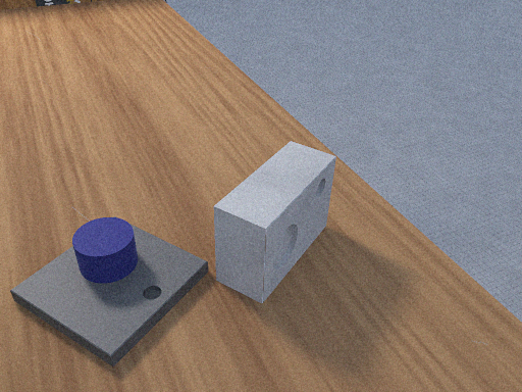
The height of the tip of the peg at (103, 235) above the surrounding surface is 0.8 in.
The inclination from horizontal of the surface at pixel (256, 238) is 90°.
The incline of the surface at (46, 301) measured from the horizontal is 0°.
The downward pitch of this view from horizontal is 37°.
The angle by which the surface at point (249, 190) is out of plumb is 90°.
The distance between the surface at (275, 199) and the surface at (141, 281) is 3.4 in.
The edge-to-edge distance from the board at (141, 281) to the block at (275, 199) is 0.3 in.
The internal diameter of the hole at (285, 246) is 1.1 in.
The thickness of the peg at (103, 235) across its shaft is 1.3 in.
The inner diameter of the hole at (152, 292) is 0.4 in.
